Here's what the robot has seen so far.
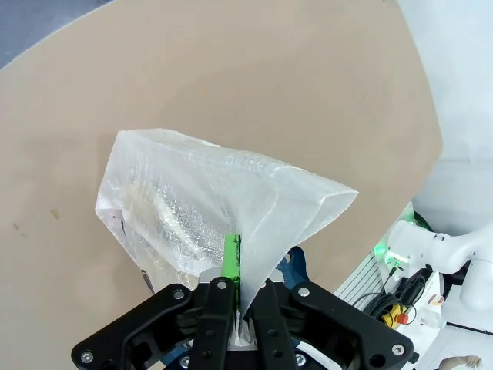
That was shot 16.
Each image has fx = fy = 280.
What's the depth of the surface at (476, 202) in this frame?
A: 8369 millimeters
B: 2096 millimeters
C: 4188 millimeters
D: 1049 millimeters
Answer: D: 1049 millimeters
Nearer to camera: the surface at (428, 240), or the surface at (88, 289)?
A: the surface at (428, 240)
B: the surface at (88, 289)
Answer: B: the surface at (88, 289)
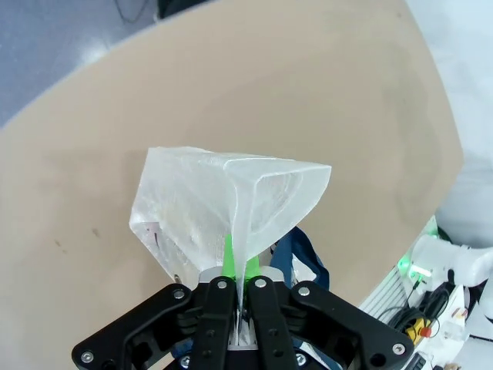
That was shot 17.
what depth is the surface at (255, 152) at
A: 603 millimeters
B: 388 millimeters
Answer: B: 388 millimeters
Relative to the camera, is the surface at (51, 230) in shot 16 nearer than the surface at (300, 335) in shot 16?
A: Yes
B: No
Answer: B: No
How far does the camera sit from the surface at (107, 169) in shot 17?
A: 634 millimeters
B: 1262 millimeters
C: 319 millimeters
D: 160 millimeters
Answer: C: 319 millimeters
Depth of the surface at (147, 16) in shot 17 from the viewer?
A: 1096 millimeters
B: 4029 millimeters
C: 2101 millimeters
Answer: A: 1096 millimeters
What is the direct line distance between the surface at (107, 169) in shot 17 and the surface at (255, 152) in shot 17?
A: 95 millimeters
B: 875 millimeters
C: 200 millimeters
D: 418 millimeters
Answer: C: 200 millimeters
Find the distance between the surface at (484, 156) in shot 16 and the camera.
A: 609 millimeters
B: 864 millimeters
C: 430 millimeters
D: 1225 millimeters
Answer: B: 864 millimeters
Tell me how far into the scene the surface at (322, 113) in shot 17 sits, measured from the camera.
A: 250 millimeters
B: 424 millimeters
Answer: B: 424 millimeters
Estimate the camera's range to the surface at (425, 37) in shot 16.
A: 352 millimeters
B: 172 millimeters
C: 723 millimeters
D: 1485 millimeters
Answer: C: 723 millimeters
